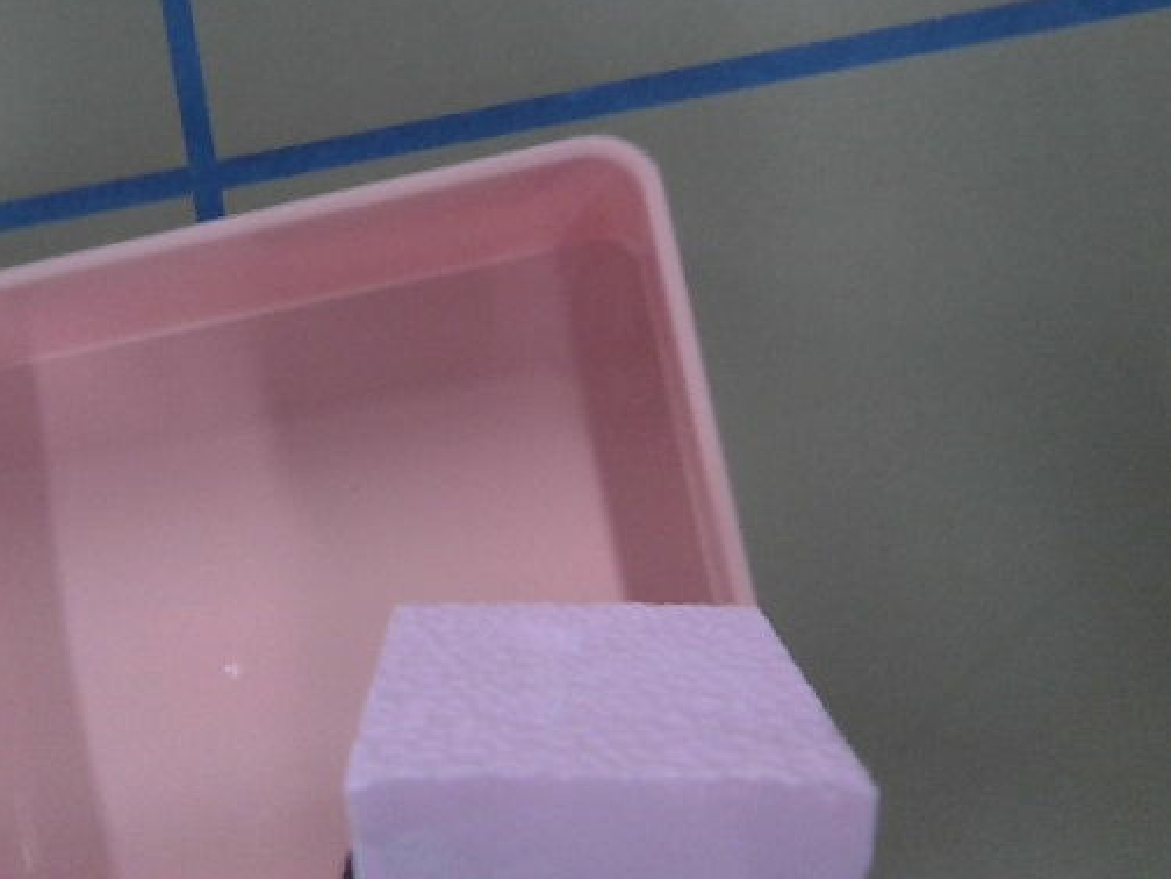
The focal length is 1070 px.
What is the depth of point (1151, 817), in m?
0.305
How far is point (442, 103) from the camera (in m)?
0.344
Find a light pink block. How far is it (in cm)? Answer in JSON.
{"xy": [547, 740], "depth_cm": 10.3}
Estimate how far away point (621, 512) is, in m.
0.328
